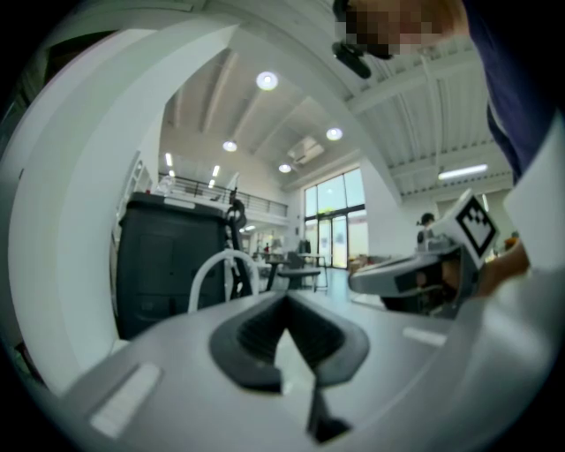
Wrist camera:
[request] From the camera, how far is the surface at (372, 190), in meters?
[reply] 4.088 m
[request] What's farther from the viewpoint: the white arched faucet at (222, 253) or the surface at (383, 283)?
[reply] the white arched faucet at (222, 253)
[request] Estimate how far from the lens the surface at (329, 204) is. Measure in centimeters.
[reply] 580.6 cm
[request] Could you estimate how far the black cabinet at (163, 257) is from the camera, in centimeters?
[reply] 43.6 cm
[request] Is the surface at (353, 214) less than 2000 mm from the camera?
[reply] no
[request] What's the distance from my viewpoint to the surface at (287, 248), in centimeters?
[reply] 700.1 cm
